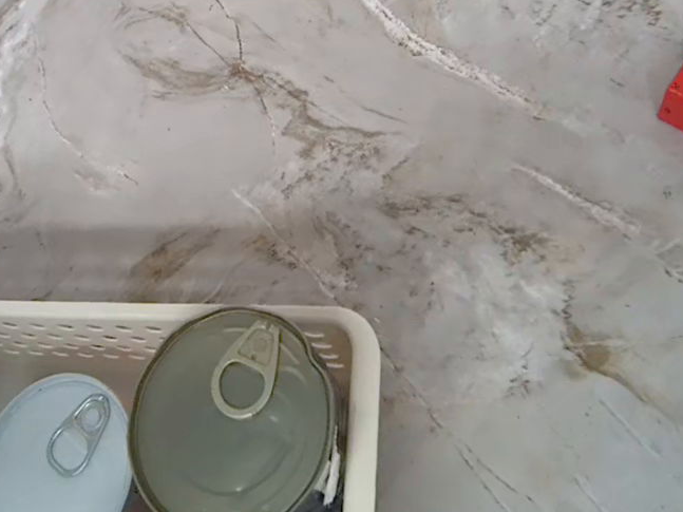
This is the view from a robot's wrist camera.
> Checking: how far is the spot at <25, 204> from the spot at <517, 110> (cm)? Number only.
30.2
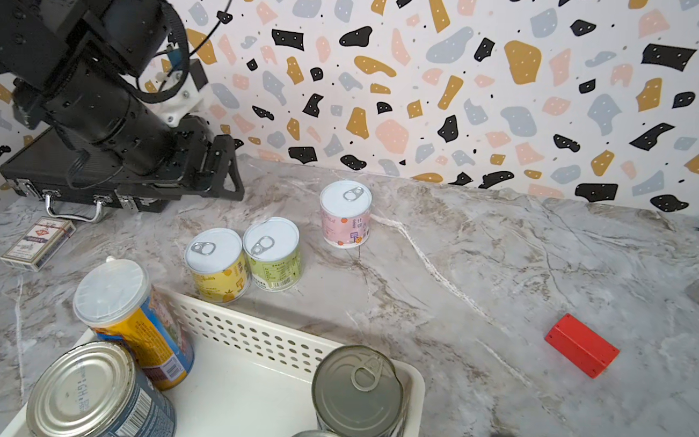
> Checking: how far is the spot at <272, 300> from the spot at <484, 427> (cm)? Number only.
28.2
